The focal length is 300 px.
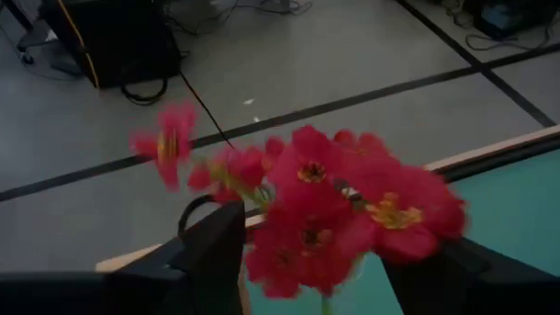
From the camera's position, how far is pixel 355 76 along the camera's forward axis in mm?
1962

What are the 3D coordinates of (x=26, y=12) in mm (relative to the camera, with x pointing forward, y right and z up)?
(2713, -2285, 1306)

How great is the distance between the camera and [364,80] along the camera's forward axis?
1.93m

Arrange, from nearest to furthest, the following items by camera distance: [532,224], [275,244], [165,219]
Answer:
[275,244] < [532,224] < [165,219]

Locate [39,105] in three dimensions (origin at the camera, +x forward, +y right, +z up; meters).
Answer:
(2.108, -1.700, 0.369)

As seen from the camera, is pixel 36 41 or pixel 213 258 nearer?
pixel 213 258

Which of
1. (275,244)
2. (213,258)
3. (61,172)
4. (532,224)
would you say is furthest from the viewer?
(61,172)

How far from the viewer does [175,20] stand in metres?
2.32

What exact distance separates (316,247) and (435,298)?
1.30 inches

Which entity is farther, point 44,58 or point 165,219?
point 44,58

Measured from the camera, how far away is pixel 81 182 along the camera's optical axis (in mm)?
1626

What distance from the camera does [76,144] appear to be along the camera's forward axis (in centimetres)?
182.0

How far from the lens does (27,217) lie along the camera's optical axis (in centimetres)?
151.7

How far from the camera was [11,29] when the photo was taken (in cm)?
276.1

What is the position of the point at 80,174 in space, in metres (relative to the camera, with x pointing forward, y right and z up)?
(1.665, -1.117, -0.098)

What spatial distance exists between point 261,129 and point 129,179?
0.77m

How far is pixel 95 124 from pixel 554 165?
2198 mm

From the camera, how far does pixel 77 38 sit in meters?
1.82

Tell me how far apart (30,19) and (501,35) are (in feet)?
12.41

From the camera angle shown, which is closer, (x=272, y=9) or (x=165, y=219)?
(x=165, y=219)

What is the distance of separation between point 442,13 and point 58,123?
2.91 metres

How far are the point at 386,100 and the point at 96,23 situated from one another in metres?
1.79

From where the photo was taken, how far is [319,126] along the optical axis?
67.72 inches
